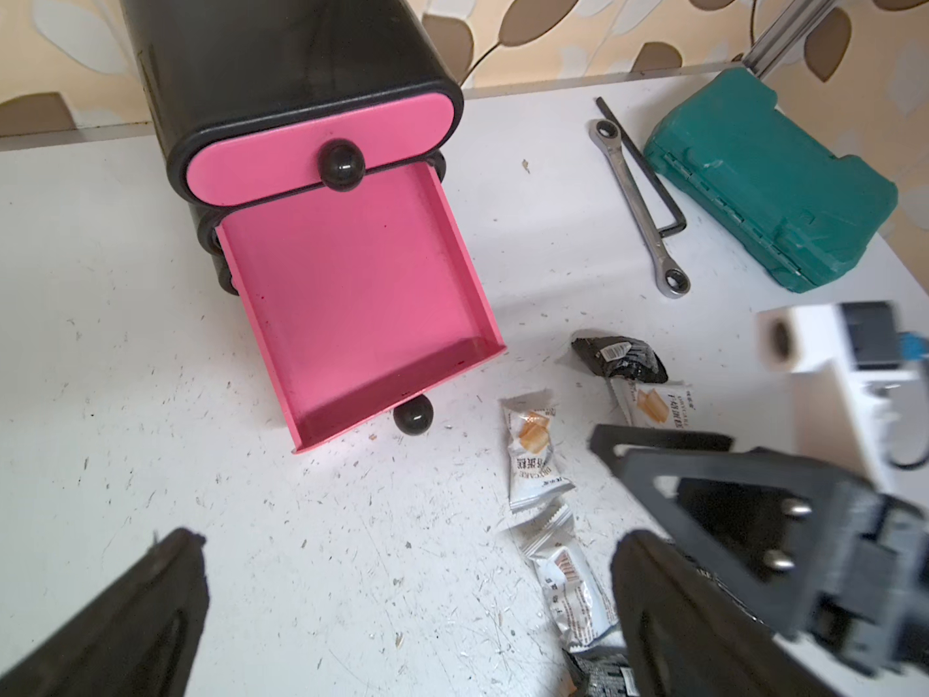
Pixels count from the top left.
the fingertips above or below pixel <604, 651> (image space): above
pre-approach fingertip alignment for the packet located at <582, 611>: right by 123 millimeters / down by 242 millimeters
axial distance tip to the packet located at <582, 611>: 126 millimeters
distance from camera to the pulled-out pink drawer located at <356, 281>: 353 millimeters
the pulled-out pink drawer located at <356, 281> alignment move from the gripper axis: left by 45 millimeters / down by 58 millimeters
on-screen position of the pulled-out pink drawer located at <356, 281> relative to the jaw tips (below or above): above
